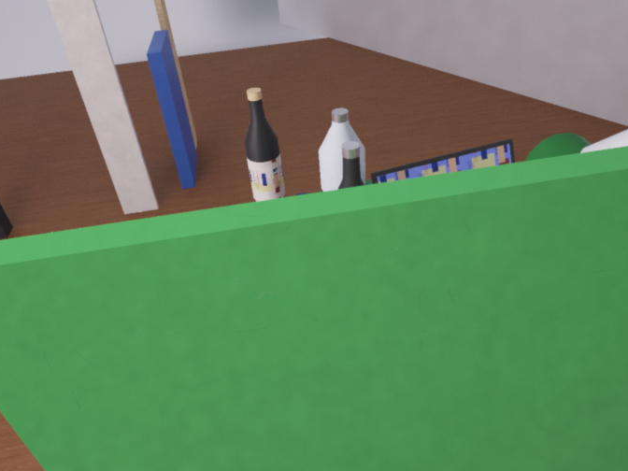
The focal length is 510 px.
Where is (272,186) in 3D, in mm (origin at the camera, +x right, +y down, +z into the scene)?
(-96, -114, 1163)

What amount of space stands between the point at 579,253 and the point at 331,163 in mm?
690

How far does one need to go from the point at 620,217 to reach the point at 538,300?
0.062 metres

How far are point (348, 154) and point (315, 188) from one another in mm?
2013

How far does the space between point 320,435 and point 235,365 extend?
0.308 ft

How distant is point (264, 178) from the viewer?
1.146 metres

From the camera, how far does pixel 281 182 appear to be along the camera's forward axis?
118.1cm

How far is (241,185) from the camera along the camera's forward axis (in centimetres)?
291.9

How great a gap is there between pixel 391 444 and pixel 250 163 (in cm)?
86.1

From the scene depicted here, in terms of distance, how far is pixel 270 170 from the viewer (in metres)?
1.139

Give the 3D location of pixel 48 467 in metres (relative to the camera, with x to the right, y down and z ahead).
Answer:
(-0.164, 0.143, 0.310)

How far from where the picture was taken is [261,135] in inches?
43.10

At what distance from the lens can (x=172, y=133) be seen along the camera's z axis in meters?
2.720

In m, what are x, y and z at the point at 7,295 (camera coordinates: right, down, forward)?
(-0.140, 0.027, 0.230)

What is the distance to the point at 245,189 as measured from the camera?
9.457 feet

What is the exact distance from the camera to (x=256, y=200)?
1199mm

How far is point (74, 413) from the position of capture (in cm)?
28.4

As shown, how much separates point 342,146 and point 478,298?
581 millimetres
